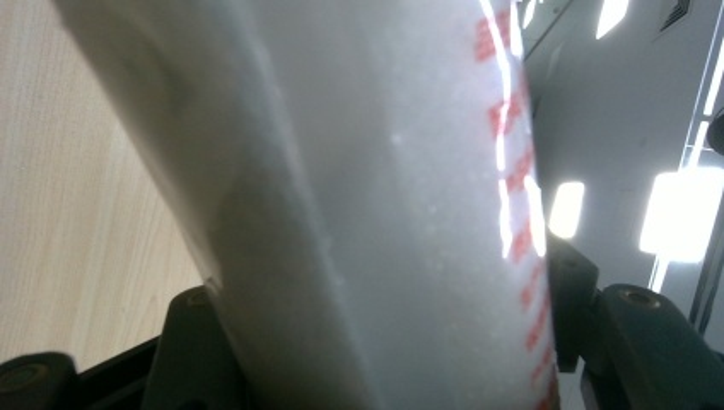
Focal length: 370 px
Between the spot at 21,169 and the spot at 120,388, what's closest to the camera?
A. the spot at 120,388 B. the spot at 21,169
A.
Find the real distance, not the image one, between the spot at 120,388 and the spot at 116,243.
A. 202 millimetres B. 340 millimetres C. 120 millimetres
A.
How far is the spot at 116,243 from me, looking through this camera?
A. 131 millimetres B. 420 millimetres C. 235 millimetres D. 751 millimetres
C.
When you look at this picture and think about how far things are from the camera, which would you say is nearer, the spot at 434,48 or the spot at 108,180?
A. the spot at 434,48 B. the spot at 108,180
A.
Report the depth value at the spot at 496,241.
A. 27 millimetres B. 55 millimetres
B.
Give the depth of the spot at 595,337 relative to the camera.
A. 114 millimetres B. 70 millimetres C. 43 millimetres D. 27 millimetres
B.
